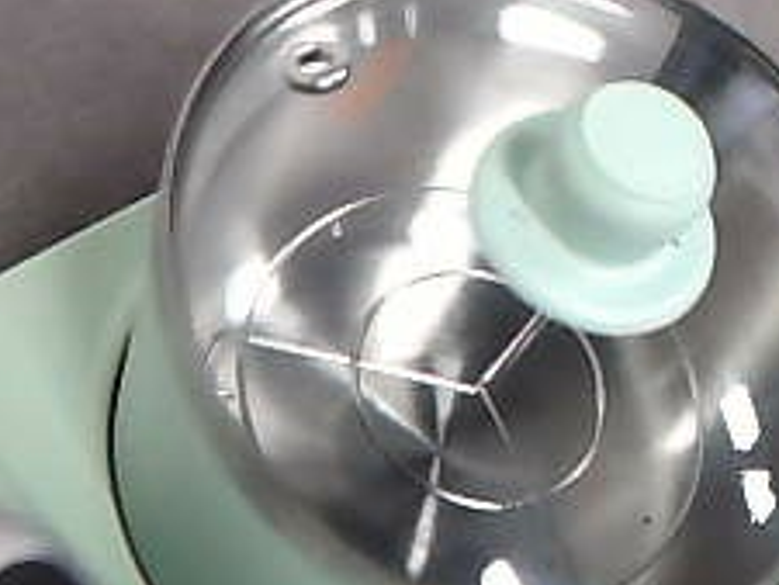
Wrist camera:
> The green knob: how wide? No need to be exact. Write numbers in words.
forty-four millimetres
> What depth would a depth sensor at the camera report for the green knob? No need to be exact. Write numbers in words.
two hundred seventy-seven millimetres
